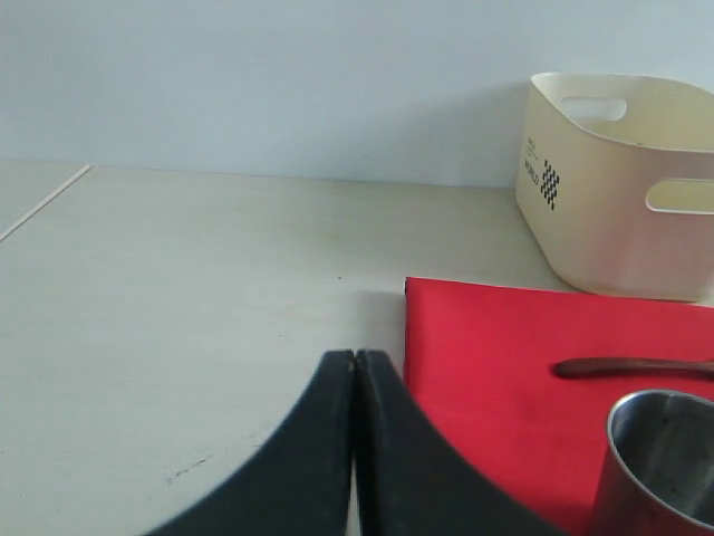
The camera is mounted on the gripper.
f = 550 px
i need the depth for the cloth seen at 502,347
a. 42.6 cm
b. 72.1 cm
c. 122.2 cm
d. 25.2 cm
a.
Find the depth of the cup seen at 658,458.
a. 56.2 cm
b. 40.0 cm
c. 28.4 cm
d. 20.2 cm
c.
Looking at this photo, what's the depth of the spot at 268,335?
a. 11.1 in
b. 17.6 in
b.
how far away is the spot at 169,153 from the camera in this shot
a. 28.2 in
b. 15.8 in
a.
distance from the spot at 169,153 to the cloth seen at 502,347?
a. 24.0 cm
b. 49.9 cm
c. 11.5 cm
b.
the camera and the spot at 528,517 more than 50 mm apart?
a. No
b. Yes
b.
